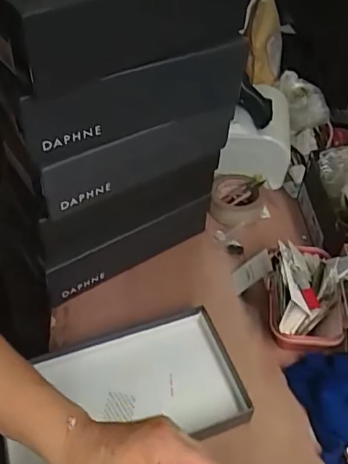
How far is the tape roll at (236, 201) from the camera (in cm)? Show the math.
Edge pixels: (210, 202), (263, 202)
Actual size ≈ 9.7 cm
Size in pixels = 263 - 210 = 53 px
Focal length ≈ 500 px
Depth = focal length · actual size / size in pixels = 500 · 9.7 / 53 = 91.5 cm
